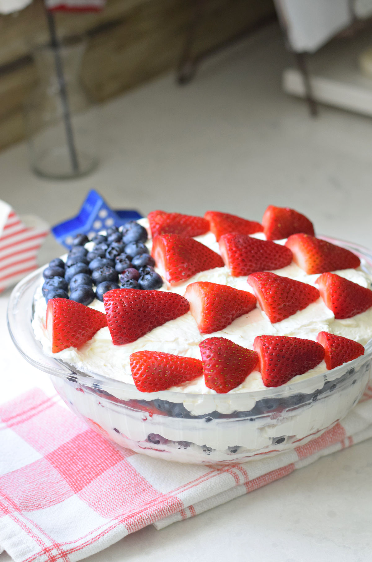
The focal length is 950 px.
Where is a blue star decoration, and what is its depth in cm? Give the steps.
Position in the image: (92, 220)
Edges: (53, 233), (137, 211)
Apparent size = √((137 − 53)² + (233 − 211)²) = 87 px
Physical size ≈ 6.7 cm
Distance = focal length × physical size / apparent size = 950 × 6.7 / 87 = 73.2 cm
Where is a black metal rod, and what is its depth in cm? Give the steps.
Position in the image: (63, 89)
Edges: (44, 3), (74, 172)
Apparent size = √((74 − 44)² + (172 − 3)²) = 172 px
Physical size ≈ 16.1 cm
Distance = focal length × physical size / apparent size = 950 × 16.1 / 172 = 88.9 cm
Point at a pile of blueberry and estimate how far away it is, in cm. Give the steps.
Position in the image: (103, 266)
Edges: (42, 285), (148, 251)
Apparent size = √((148 − 42)² + (285 − 251)²) = 111 px
Physical size ≈ 6.6 cm
Distance = focal length × physical size / apparent size = 950 × 6.6 / 111 = 56.5 cm
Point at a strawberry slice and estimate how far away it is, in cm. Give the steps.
Position in the image: (140, 312)
Edges: (106, 318), (187, 301)
Apparent size = √((187 − 106)² + (318 − 301)²) = 83 px
Physical size ≈ 4.6 cm
Distance = focal length × physical size / apparent size = 950 × 4.6 / 83 = 52.7 cm
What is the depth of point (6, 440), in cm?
57.0
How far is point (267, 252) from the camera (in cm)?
56.4
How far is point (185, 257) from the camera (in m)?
0.560
